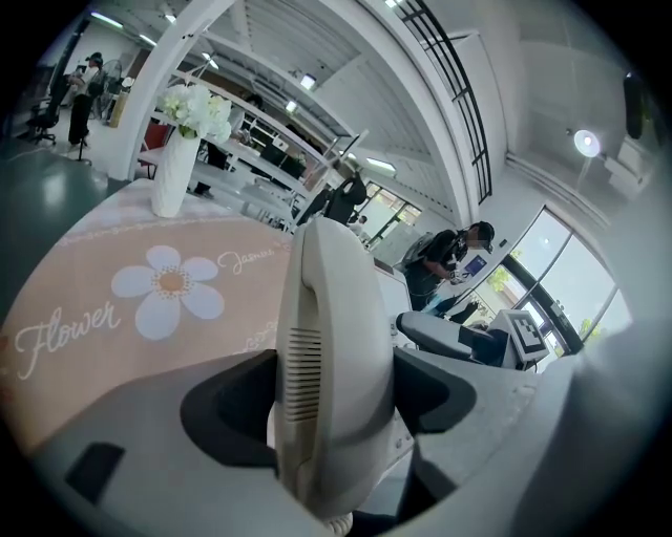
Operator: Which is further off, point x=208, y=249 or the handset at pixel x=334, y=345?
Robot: point x=208, y=249
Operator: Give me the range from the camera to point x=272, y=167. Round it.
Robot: 158 centimetres
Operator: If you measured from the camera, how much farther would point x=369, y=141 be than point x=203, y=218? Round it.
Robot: 301 centimetres
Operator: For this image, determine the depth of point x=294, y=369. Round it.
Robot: 8 centimetres
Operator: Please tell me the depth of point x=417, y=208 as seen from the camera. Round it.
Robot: 410 centimetres
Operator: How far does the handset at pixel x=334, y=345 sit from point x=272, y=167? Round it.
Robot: 206 centimetres
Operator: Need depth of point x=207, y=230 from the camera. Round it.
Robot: 31 centimetres
